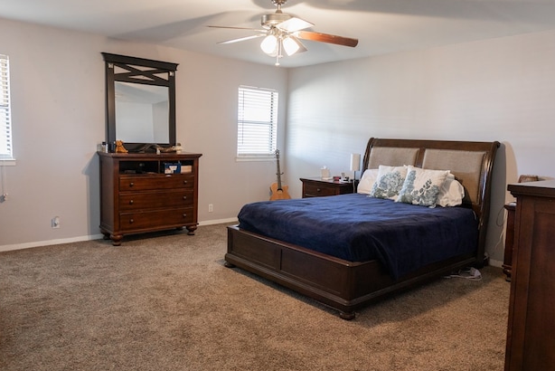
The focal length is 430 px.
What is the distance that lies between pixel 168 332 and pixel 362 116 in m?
4.03

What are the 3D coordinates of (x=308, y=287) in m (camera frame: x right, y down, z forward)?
(0.25, 0.80, 3.42)

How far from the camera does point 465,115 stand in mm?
4808

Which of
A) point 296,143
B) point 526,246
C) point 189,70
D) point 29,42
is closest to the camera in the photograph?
point 526,246

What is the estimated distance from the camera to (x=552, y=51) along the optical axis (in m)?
4.15

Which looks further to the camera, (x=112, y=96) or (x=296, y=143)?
(x=296, y=143)

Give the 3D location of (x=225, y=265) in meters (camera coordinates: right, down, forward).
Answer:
(-0.51, 0.79, 4.30)

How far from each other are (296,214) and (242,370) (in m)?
1.59

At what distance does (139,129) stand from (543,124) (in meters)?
4.47

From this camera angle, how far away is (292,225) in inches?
143

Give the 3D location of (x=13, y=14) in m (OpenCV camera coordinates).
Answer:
(-2.57, -1.66, 4.24)

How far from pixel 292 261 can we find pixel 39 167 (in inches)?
123

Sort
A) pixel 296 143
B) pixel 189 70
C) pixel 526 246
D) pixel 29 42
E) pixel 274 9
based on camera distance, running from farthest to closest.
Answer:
pixel 296 143 > pixel 189 70 > pixel 29 42 > pixel 274 9 > pixel 526 246

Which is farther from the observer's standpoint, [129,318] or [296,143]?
[296,143]

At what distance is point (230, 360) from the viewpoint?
98.8 inches

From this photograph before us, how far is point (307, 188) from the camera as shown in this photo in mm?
5981

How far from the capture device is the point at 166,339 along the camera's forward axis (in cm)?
274

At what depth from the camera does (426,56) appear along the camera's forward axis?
514 centimetres

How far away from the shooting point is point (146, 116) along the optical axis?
5.45m

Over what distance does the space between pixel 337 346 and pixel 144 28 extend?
3.76m

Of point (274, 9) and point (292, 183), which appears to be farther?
point (292, 183)

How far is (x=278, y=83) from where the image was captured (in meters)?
6.89

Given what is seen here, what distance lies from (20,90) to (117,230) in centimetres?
179
